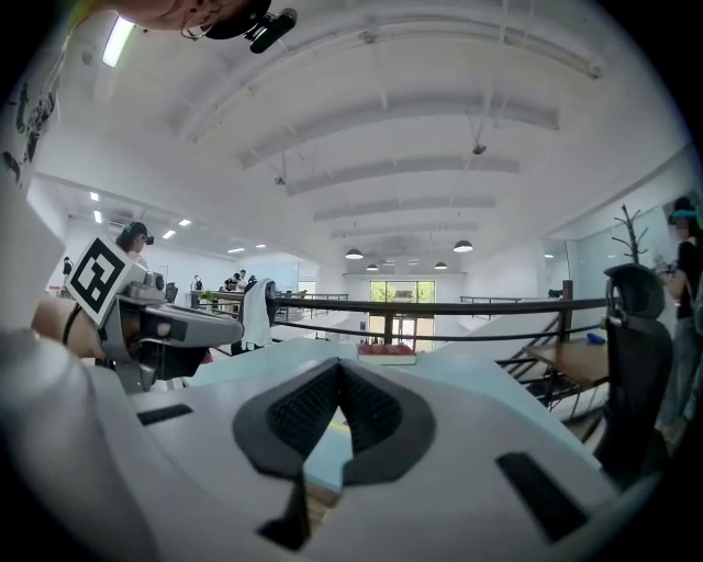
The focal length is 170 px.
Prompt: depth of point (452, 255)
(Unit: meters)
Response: 5.93 metres

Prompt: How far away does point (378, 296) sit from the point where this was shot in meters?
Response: 6.05 metres

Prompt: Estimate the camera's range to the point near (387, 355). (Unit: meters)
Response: 0.72 metres

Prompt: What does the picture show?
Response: A fisheye view over a gripper's dark jaws into a bright white hall with an arched ceiling, dark railings, hanging lamps and several people in the room.

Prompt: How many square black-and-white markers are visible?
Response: Just one.

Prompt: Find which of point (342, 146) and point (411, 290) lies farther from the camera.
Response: point (411, 290)

